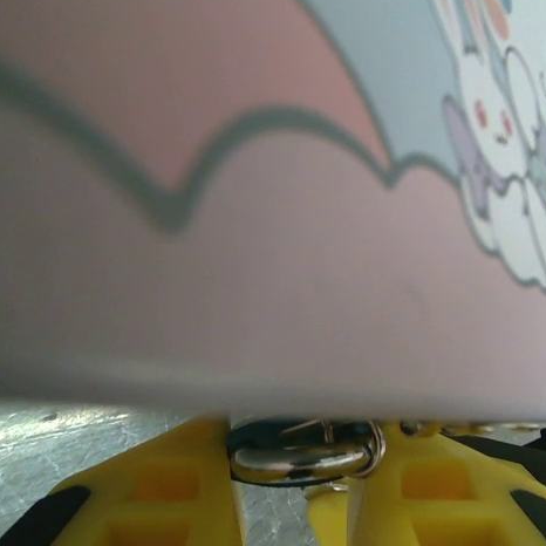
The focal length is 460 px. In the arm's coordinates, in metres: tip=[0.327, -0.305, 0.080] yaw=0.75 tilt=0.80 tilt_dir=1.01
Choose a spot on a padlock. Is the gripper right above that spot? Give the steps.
Padlock: at (302, 456)
Spot straight below the gripper: (144, 342)
Error right in the image ≈ -0.018 m (as if seen from straight overhead; perspective puts the point's pixel right of the landing spot)
Error up in the image ≈ 0.016 m (as if seen from straight overhead; perspective puts the point's pixel below the landing spot)
Image right, in the arm's axes = (cos(yaw), sin(yaw)) = (cos(0.75), sin(0.75)) = (0.732, 0.682)
Image up, in the arm's axes = (-sin(yaw), cos(yaw)) = (-0.682, 0.732)
Move = error right × image right + error up × image up = -0.018 × (0.732, 0.682) + 0.016 × (-0.682, 0.732) = (-0.024, -0.001) m
New position = tip + move = (0.327, -0.305) + (-0.024, -0.001) = (0.303, -0.306) m
Length of the move = √((-0.024)² + (-0.001)²) = 0.024 m
Lined up (within 0.02 m)? 0.024 ≥ 0.02, so no
